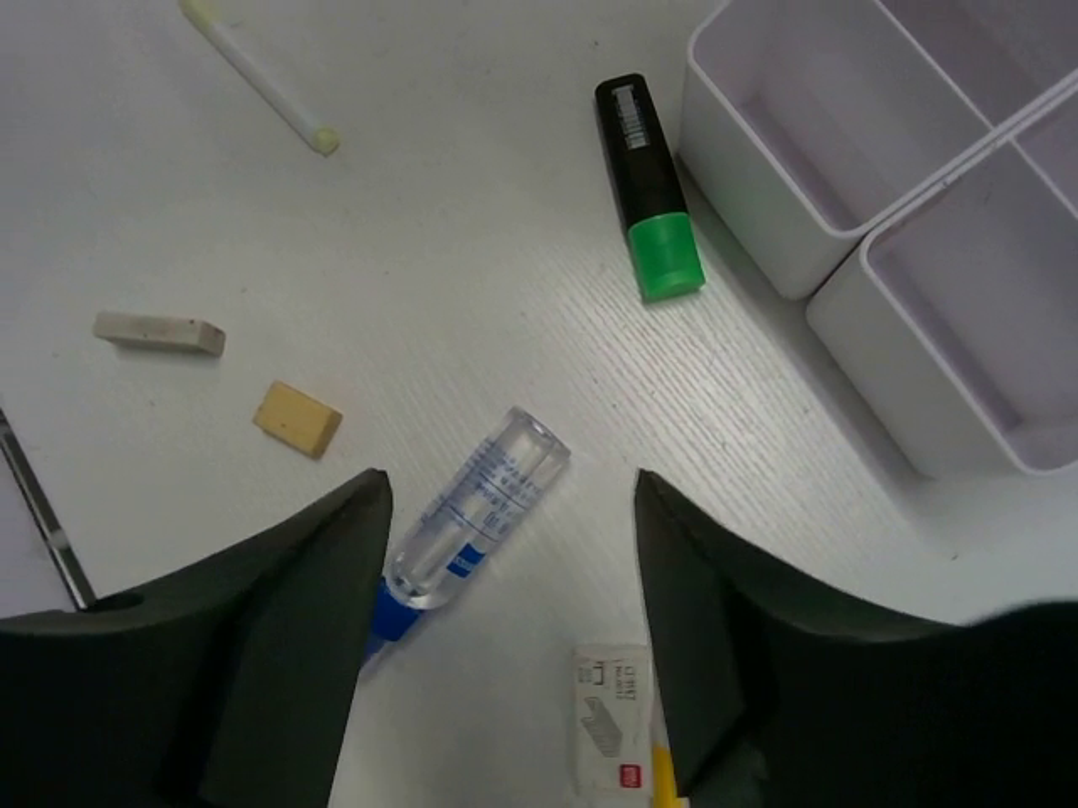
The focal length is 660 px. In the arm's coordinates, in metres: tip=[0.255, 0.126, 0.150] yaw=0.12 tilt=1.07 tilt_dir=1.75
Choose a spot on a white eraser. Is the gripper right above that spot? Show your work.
White eraser: at (612, 674)
Where the gripper would land: (559, 509)
Offset right in the picture ≈ 0.022 m
Offset up in the picture ≈ -0.065 m
Picture right, in the arm's axes = (cos(yaw), sin(yaw)) = (cos(0.12), sin(0.12)) = (0.993, 0.120)
Picture up, in the arm's axes = (-sin(yaw), cos(yaw)) = (-0.120, 0.993)
Move = offset right × picture right + offset up × picture up = 0.022 × (0.993, 0.120) + (-0.065) × (-0.120, 0.993) = (0.030, -0.062) m
Goal = tip + move = (0.255, 0.126) + (0.030, -0.062) = (0.285, 0.064) m
Length of the move = √(0.030² + (-0.062)²) = 0.069 m
Lined up (within 0.02 m)? 0.069 ≥ 0.02, so no
